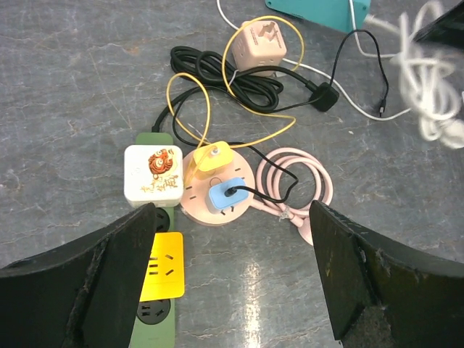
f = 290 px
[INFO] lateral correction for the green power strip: Left.
